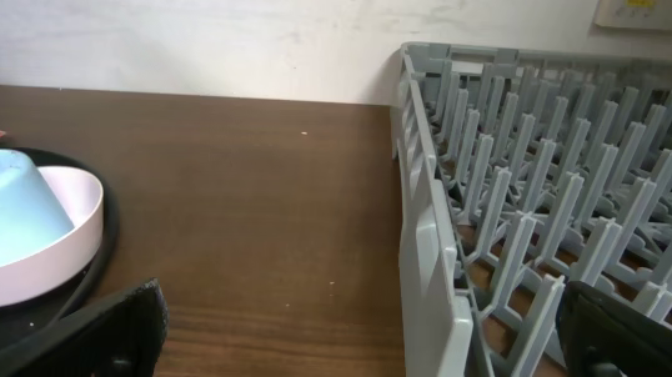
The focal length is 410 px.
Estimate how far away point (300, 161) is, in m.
0.471
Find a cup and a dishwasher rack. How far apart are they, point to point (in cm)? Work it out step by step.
Cup: at (14, 219), depth ≈ 26.5 cm
Dishwasher rack: at (502, 120), depth ≈ 49.3 cm
Offset across the image ≈ 41.2 cm
Depth offset = 49.3 - 26.5 = 22.8 cm
Distance = √(offset across the image² + depth offset²) = √(41.2² + 22.8²) = 47.1 cm
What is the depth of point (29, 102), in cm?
56.8
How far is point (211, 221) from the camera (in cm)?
37.3
